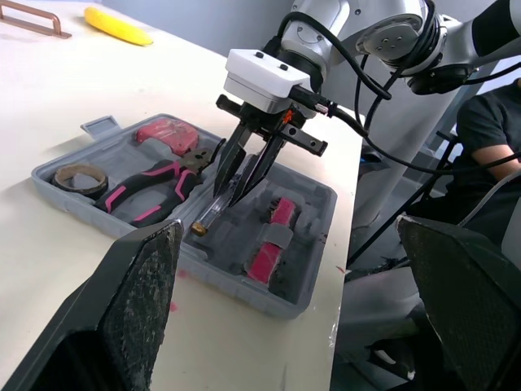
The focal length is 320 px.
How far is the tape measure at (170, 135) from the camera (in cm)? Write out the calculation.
True size ≈ 6.1 cm
Edge pixels: (142, 126), (198, 144)
Size in the image = √((198 - 142)² + (144 - 126)²) = 59 px
Distance = focal length · true size / size in the image = 320 · 6.1 / 59 = 33.1 cm
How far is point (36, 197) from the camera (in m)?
0.230
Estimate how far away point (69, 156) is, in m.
0.258
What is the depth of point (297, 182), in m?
0.371
